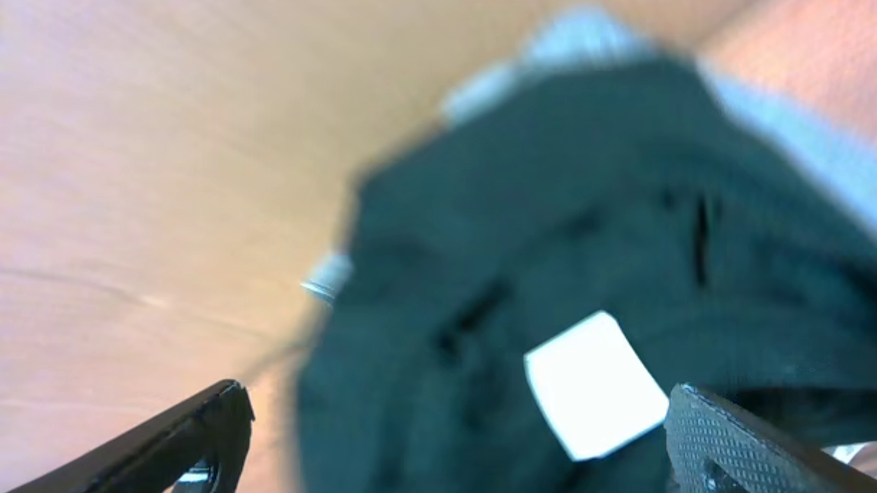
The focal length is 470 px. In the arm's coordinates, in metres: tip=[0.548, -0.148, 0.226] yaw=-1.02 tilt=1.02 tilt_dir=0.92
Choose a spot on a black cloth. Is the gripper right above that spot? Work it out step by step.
Black cloth: pixel (597, 201)
Where the gripper would land: (595, 442)
Error right in the image ≈ 0.014 m
Error up in the image ≈ 0.096 m
Image right, in the arm's axes = (cos(yaw), sin(yaw)) = (cos(-1.02), sin(-1.02)) = (0.523, -0.852)
Image up, in the arm's axes = (-sin(yaw), cos(yaw)) = (0.852, 0.523)
Move = error right × image right + error up × image up = 0.014 × (0.523, -0.852) + 0.096 × (0.852, 0.523) = (0.089, 0.038) m
Target = tip + move = (0.548, -0.148) + (0.089, 0.038) = (0.637, -0.110) m
Distance to move = √(0.089² + 0.038²) = 0.097 m
Lined up (within 0.02 m)? 0.097 ≥ 0.02, so no
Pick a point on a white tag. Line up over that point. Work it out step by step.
White tag: pixel (603, 402)
Where the gripper would land: (595, 442)
Error right in the image ≈ 0.004 m
Error up in the image ≈ 0.013 m
Image right, in the arm's axes = (cos(yaw), sin(yaw)) = (cos(-1.02), sin(-1.02)) = (0.523, -0.852)
Image up, in the arm's axes = (-sin(yaw), cos(yaw)) = (0.852, 0.523)
Move = error right × image right + error up × image up = 0.004 × (0.523, -0.852) + 0.013 × (0.852, 0.523) = (0.013, 0.003) m
Target = tip + move = (0.548, -0.148) + (0.013, 0.003) = (0.561, -0.145) m
Distance to move = √(0.013² + 0.003²) = 0.013 m
Lined up already (within 0.02 m)? 0.013 < 0.02, so yes
